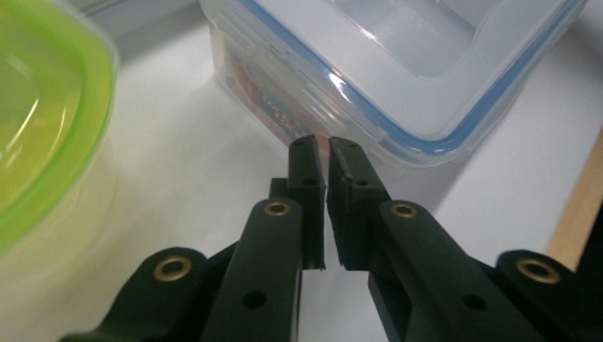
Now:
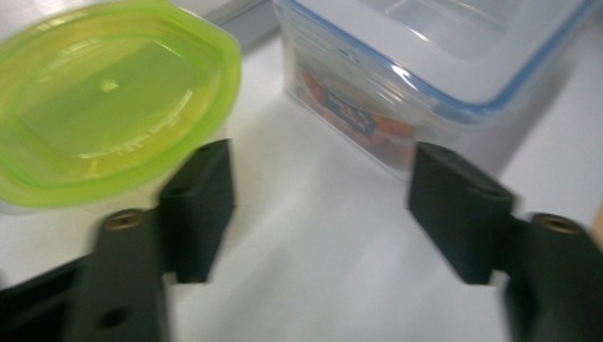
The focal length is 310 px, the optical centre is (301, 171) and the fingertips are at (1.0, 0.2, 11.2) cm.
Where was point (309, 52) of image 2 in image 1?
[236, 45]
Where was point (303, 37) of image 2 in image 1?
[228, 24]
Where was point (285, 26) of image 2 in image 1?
[205, 6]
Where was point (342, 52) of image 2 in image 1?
[273, 49]
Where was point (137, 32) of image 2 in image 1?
out of view
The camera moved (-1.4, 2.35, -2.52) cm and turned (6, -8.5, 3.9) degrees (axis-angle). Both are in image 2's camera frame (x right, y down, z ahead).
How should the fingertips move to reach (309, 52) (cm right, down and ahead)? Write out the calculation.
Match in image 1: (236, 45)
Lens distortion: small
Without the rotation = (236, 45) rotated by (-6, 8.5, -3.9) degrees = (277, 86)
Disparity in y = 86 − 52 = 34 px
Pixels from centre = 86 − 171 = -85 px
Depth = (focal length × move down − pixels from centre × move ahead) ÷ disparity = (310 × 2.35 − (-85) × (-2.52)) ÷ 34 = (728.5 − 214.2) ÷ 34 = 514.3 ÷ 34 = 15.1 cm
Right of the camera = (x − centre x) × depth ÷ focal length = (309 − 301) × 15.1 ÷ 310 = 0.4 cm
Down from the camera = (y − centre y) × depth ÷ focal length = (52 − 171) × 15.1 ÷ 310 = -5.8 cm
Offset = (right, down, depth) − fingertips = (0.4, -5.8, 15.1) − (1.0, 0.2, 11.2) = (-0.6, -6.0, 3.9) cm
If I closed now, would that point be between the fingertips? no
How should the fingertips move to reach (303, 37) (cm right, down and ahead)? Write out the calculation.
Match in image 1: (228, 24)
Lens distortion: small
Without the rotation = (228, 24) rotated by (-6, 8.5, -3.9) degrees = (269, 68)
Disparity in x = 269 − 303 = -34 px
Pixels from centre = 269 − 301 = -32 px
Depth = (focal length × move right − pixels from centre × move ahead) ÷ disparity = (310 × (-1.4) − (-32) × (-2.52)) ÷ (-34) = (-434 − 80.64) ÷ (-34) = -514.64 ÷ (-34) = 15.1 cm
Right of the camera = (x − centre x) × depth ÷ focal length = (303 − 301) × 15.1 ÷ 310 = 0.1 cm
Down from the camera = (y − centre y) × depth ÷ focal length = (37 − 171) × 15.1 ÷ 310 = -6.5 cm
Offset = (right, down, depth) − fingertips = (0.1, -6.5, 15.1) − (1.0, 0.2, 11.2) = (-0.9, -6.7, 3.9) cm
If I closed now, would that point be between the fingertips? no
